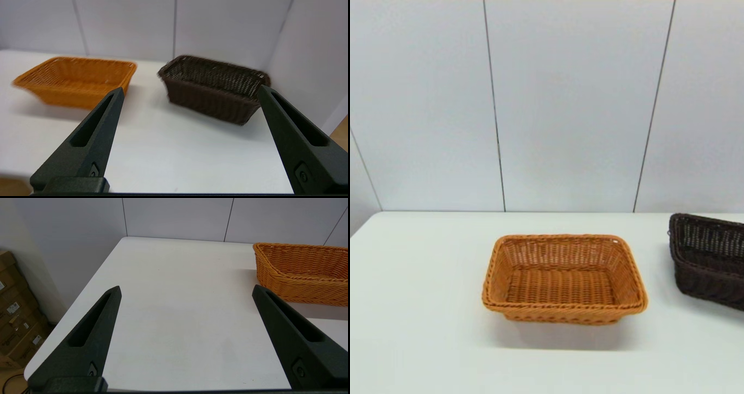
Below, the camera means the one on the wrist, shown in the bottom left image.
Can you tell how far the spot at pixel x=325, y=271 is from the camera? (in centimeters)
55.4cm
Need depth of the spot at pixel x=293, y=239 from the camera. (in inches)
27.9in
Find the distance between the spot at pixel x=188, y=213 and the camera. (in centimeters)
64.6cm
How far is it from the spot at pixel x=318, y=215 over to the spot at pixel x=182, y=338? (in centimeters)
70.7cm
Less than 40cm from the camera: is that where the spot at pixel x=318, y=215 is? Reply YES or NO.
NO
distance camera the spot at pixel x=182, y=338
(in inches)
13.8in
